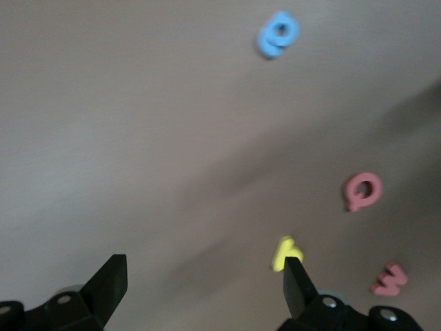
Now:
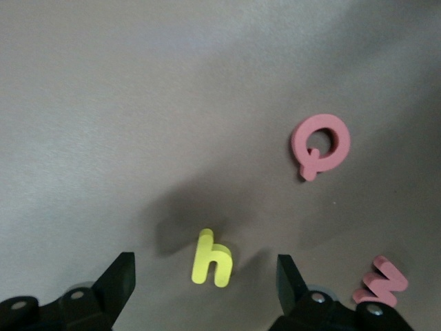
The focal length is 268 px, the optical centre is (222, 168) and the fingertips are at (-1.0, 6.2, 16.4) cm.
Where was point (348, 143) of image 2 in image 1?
[380, 191]
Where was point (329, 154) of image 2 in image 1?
[367, 196]
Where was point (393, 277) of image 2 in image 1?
[398, 275]
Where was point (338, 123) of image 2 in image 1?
[376, 179]
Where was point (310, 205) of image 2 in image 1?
[350, 226]
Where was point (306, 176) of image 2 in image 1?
[351, 208]
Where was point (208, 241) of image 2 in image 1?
[287, 244]
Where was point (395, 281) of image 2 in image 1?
[399, 277]
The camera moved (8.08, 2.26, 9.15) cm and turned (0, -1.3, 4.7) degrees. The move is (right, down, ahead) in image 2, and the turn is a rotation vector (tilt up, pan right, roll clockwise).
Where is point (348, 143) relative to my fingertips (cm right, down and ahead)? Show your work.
Same point in image 1: (380, 191)
Lens distortion: small
With the camera's turn undone = (380, 191) rotated by (0, 1.3, -4.7) degrees = (390, 178)
Shift in x = 390 - 348 = 42 px
Pixels from centre = 390 - 222 = 168 px
Depth = (focal length * move right - pixels from centre * move ahead) / shift = (268 * 8.08 - 168 * 9.15) / 42 = (2165.44 - 1537.2) / 42 = 628.24 / 42 = 15.0 cm
Right of the camera = (x - centre x) * depth / focal length = (348 - 222) * 15.0 / 268 = 7.1 cm
Down from the camera = (y - centre y) * depth / focal length = (143 - 168) * 15.0 / 268 = -1.4 cm
Offset = (right, down, depth) - fingertips = (7.1, -1.4, 15.0) - (-1.0, 6.2, 16.4) = (8.1, -7.6, -1.4) cm
Would the fingertips close on that exact spot? no
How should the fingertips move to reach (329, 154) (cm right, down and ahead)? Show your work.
Same point in image 1: (367, 196)
Lens distortion: small
With the camera's turn undone = (367, 196) rotated by (0, 1.3, -4.7) degrees = (377, 184)
Shift in x = 377 - 329 = 48 px
Pixels from centre = 377 - 222 = 155 px
Depth = (focal length * move right - pixels from centre * move ahead) / shift = (268 * 8.08 - 155 * 9.15) / 48 = (2165.44 - 1418.25) / 48 = 747.19 / 48 = 15.6 cm
Right of the camera = (x - centre x) * depth / focal length = (329 - 222) * 15.6 / 268 = 6.2 cm
Down from the camera = (y - centre y) * depth / focal length = (154 - 168) * 15.6 / 268 = -0.8 cm
Offset = (right, down, depth) - fingertips = (6.2, -0.8, 15.6) - (-1.0, 6.2, 16.4) = (7.2, -7.0, -0.8) cm
Would the fingertips close on that exact spot? no
